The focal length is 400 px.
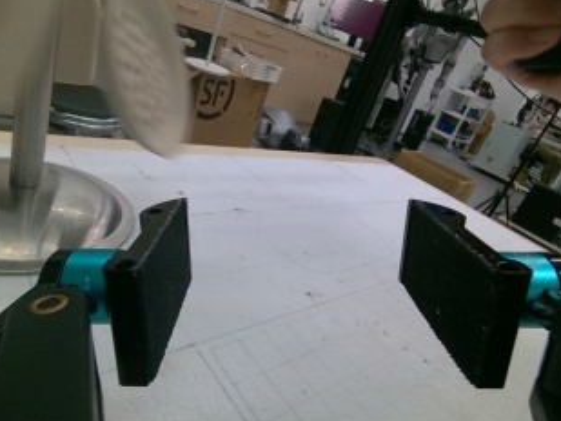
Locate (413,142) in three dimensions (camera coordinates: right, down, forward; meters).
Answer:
(1.254, -0.647, 3.811)

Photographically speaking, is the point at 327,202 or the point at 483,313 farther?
the point at 327,202

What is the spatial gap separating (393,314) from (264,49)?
9.772 ft

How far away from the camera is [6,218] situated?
0.234 m

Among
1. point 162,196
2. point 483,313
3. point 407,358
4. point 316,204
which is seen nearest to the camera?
point 483,313

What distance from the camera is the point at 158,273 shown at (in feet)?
0.260

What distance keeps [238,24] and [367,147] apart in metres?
1.559

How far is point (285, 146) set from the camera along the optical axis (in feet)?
8.656

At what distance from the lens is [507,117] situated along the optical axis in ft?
14.399

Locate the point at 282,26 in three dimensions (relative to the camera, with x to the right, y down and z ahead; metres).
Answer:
(0.011, -1.396, 2.980)

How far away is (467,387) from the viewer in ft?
0.865

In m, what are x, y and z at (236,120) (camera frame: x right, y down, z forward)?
(-0.227, -0.464, 2.026)

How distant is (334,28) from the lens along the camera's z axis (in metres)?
3.534

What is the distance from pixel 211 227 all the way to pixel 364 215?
0.721 ft

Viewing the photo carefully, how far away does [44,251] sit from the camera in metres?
0.227

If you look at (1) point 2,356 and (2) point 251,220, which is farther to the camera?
(2) point 251,220

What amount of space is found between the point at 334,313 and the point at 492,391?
0.375ft

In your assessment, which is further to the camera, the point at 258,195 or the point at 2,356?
the point at 258,195

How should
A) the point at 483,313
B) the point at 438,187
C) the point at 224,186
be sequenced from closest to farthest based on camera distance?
the point at 483,313
the point at 224,186
the point at 438,187

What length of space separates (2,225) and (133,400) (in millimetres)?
140

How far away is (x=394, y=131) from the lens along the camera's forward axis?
3.530 meters

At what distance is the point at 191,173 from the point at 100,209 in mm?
141

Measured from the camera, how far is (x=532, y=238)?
281.6 cm
